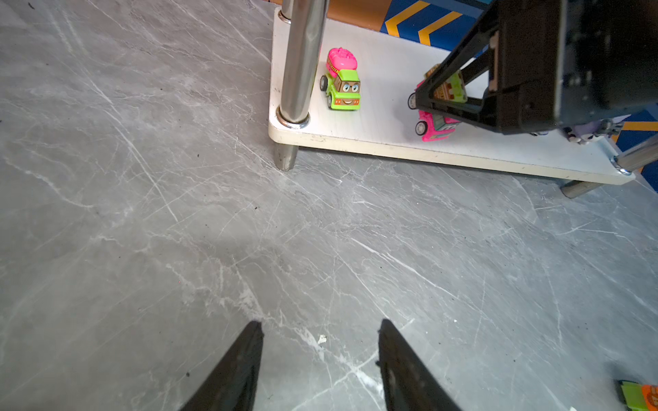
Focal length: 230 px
- the pink-and-green truck at x=436, y=128 distance along gripper axis: 14 cm
- the pink-and-green truck at x=436, y=128 left-right relation to gripper: Right
- Wrist-cam up/down from the gripper axis toward the pink-and-green truck at x=436, y=128: Up
